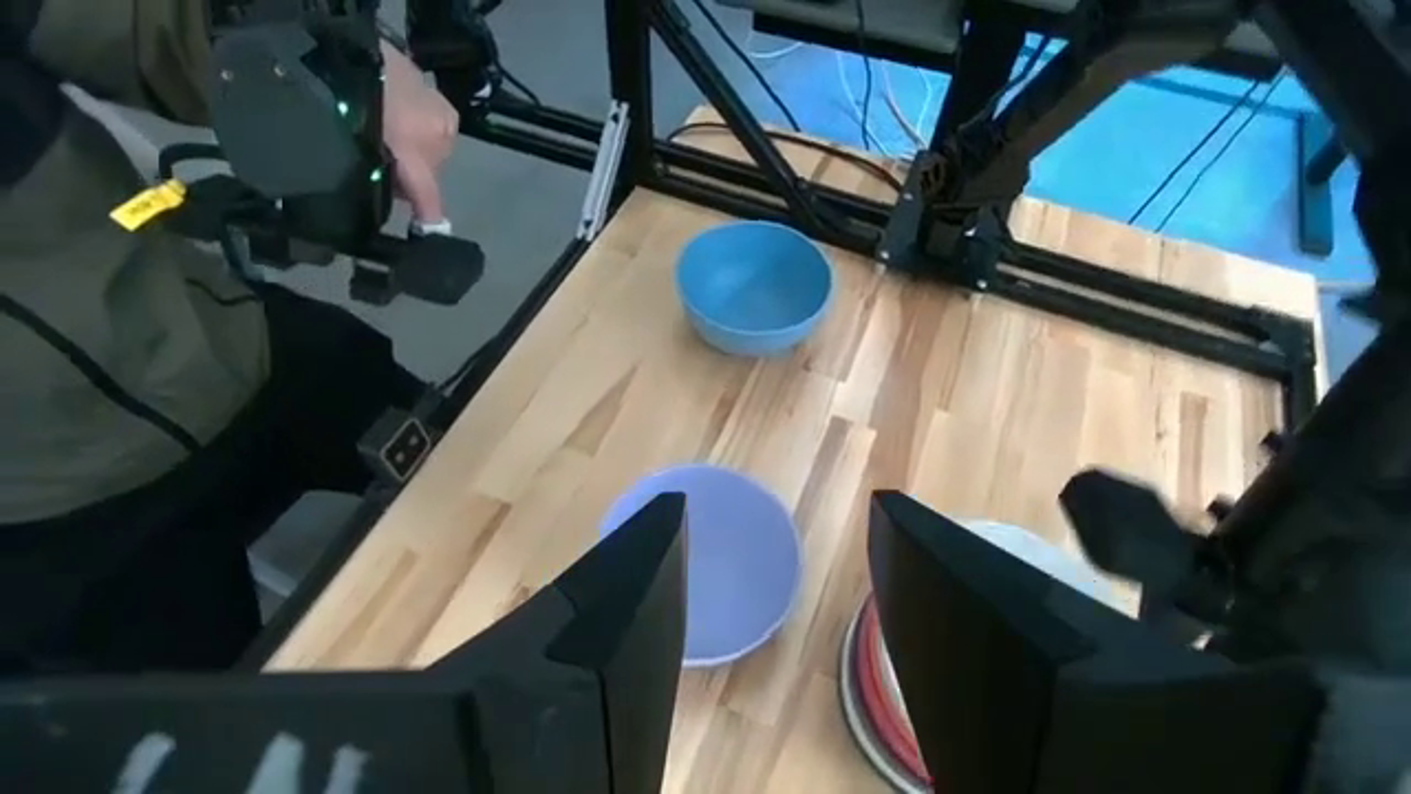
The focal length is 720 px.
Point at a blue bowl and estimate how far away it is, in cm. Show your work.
Position in the image: (752, 267)
Opposite edges: (677, 288), (832, 288)
Size in the image = 832 - 677 = 155 px
Physical size ~ 14.9 cm
Distance from the camera = focal length * physical size / size in the image = 720 * 14.9 / 155 = 69.2 cm
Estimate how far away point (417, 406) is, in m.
0.607
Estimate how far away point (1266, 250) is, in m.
2.262
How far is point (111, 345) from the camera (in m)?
0.652
